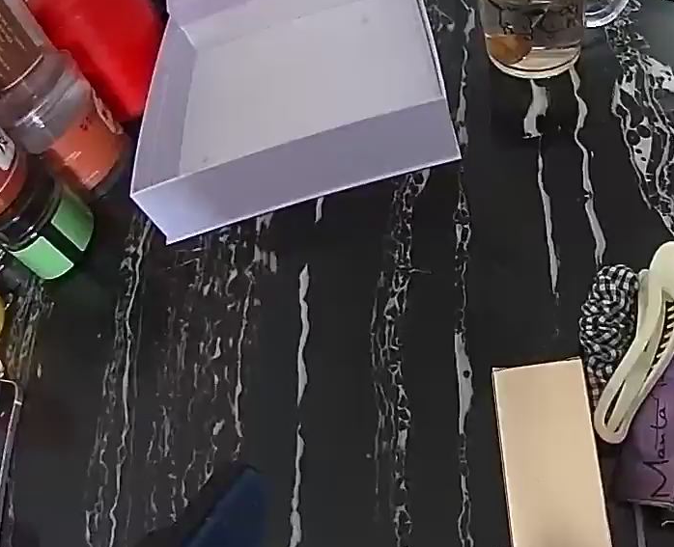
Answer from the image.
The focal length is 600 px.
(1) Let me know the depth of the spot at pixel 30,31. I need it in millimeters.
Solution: approximately 389 millimeters
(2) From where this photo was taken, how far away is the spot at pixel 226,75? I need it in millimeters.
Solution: approximately 510 millimeters
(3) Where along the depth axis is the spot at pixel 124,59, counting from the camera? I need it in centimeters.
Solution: approximately 47.8 centimeters
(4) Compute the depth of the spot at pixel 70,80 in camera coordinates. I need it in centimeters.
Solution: approximately 42.3 centimeters
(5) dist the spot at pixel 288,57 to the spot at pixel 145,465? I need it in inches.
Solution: approximately 13.6 inches
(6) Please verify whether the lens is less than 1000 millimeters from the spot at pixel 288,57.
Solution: yes
